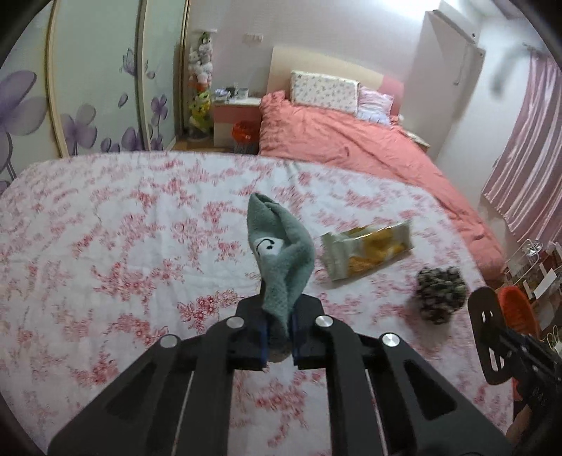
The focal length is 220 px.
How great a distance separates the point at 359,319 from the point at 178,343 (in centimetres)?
17.8

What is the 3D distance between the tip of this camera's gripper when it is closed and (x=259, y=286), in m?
0.079

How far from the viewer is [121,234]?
0.701ft

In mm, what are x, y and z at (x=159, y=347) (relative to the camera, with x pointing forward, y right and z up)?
(61, -43, -42)

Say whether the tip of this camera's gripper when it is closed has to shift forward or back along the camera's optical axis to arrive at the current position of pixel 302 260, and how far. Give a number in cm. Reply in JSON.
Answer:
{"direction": "back", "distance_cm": 2.6}

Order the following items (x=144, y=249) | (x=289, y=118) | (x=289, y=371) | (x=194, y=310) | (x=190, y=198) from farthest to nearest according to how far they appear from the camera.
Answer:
1. (x=289, y=118)
2. (x=190, y=198)
3. (x=144, y=249)
4. (x=194, y=310)
5. (x=289, y=371)

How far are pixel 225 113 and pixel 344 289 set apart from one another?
1.894 m

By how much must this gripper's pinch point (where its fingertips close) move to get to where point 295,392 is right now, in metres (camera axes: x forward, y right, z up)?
(0.007, 0.012, -0.096)

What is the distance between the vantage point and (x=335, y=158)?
1012 millimetres

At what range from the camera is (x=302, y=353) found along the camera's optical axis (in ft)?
0.223

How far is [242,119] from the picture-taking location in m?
1.704

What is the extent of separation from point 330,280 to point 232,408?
6.24 inches

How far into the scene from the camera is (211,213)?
26.3 centimetres

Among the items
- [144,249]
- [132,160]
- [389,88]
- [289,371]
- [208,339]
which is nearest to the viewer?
[208,339]

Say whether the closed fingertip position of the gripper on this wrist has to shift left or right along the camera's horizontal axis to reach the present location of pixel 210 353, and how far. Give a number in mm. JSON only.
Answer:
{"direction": "left", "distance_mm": 23}

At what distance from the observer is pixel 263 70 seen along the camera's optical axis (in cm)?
166.3

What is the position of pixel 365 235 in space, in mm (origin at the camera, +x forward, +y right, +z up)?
(235, 98, -7)

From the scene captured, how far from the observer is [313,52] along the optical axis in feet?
5.049

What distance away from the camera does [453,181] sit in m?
2.229

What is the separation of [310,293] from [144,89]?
5.282 feet

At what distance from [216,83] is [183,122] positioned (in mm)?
511

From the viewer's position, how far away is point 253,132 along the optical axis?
166.2cm

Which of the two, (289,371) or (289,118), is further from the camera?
(289,118)

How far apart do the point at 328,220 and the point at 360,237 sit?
6.7 cm

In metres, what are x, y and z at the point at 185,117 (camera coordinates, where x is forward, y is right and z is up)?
(1.824, -0.951, 1.126)

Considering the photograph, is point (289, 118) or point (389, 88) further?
point (389, 88)

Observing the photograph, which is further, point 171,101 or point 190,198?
point 171,101
